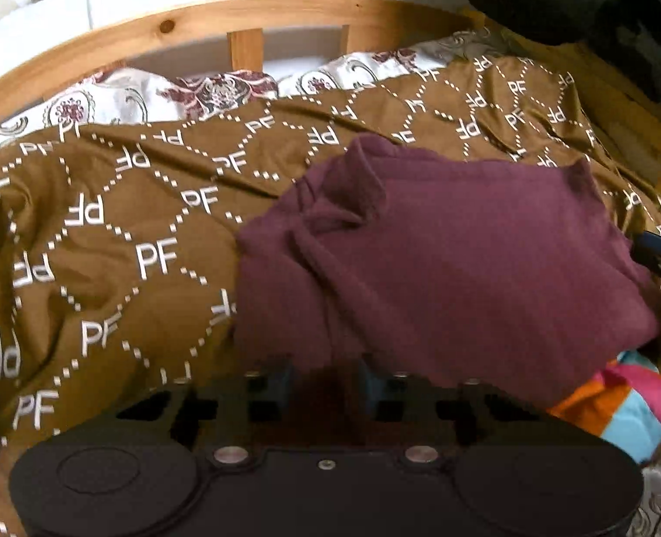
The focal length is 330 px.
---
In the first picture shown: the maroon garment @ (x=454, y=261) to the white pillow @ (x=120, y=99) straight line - 380mm
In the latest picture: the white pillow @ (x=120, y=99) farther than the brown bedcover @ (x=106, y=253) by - 74mm
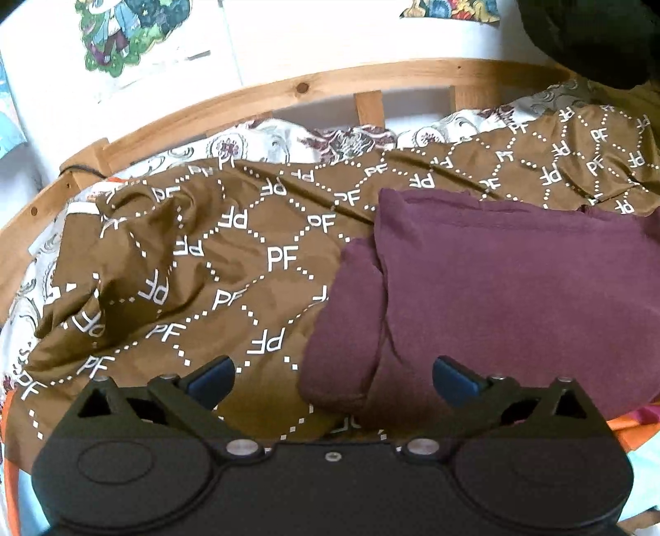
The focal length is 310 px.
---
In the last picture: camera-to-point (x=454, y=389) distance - 112mm
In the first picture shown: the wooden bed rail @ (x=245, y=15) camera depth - 321mm
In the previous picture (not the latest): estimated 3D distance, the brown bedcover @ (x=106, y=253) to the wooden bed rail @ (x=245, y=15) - 350mm
